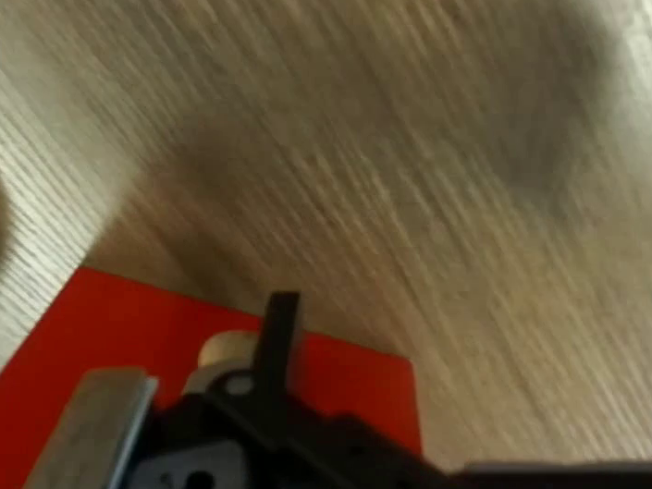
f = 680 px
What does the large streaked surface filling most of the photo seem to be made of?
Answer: Wood or wood-effect laminate
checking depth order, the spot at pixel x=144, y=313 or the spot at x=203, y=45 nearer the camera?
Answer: It's the spot at x=203, y=45.
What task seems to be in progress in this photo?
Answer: The gripper appears to be reaching for or holding a small rounded beige object by the red item.
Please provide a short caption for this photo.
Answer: Close-up view from a gripper camera
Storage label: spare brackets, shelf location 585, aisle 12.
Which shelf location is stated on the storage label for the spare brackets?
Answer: Shelf location 585
